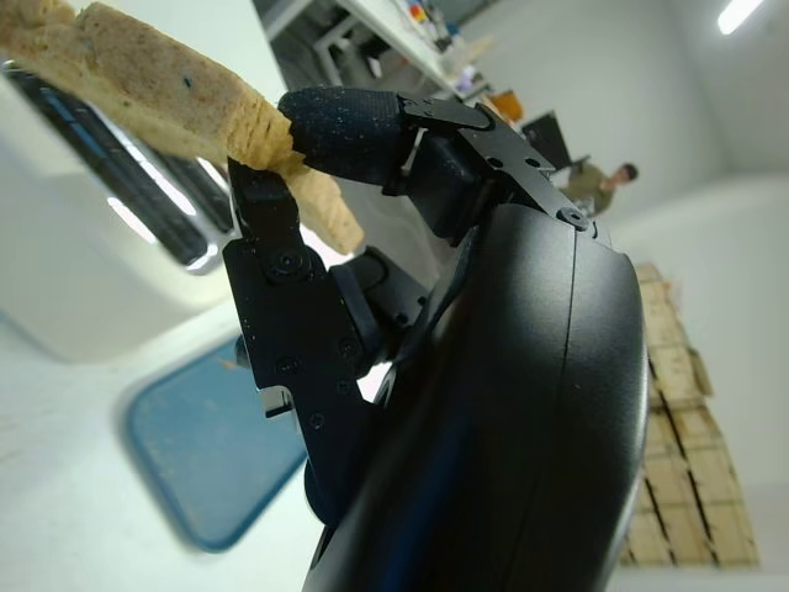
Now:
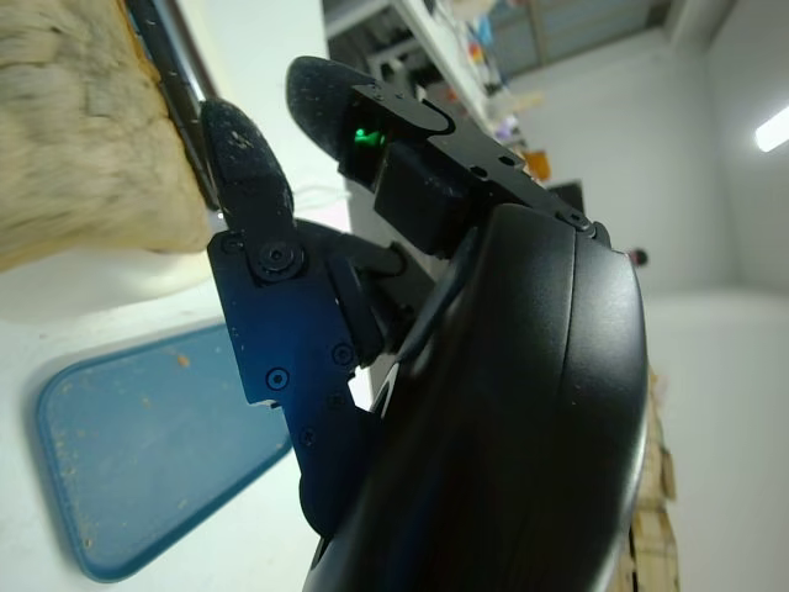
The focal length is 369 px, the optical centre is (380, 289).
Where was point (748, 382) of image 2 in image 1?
[760, 268]
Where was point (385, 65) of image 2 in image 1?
[332, 47]
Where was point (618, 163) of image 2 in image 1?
[586, 84]
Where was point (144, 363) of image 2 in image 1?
[200, 374]
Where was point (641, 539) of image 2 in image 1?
[688, 438]
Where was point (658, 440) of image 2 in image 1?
[684, 343]
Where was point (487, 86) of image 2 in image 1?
[437, 43]
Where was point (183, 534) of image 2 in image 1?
[269, 504]
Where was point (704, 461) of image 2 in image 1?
[733, 354]
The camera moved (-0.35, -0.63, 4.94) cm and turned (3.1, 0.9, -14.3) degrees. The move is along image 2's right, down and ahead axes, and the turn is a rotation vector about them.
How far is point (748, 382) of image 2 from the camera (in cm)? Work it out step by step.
In image 1: (760, 268)
Lens distortion: too large to triangulate
Depth ≈ 272.9 cm
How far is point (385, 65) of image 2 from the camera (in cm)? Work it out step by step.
In image 1: (332, 47)
Lens distortion: small
With the camera's turn undone = (332, 47) rotated by (-3.1, -0.9, 14.3) degrees = (385, 69)
Parallax in y = 69 - 65 = 4 px, too small to triangulate
Depth ≈ 247.4 cm
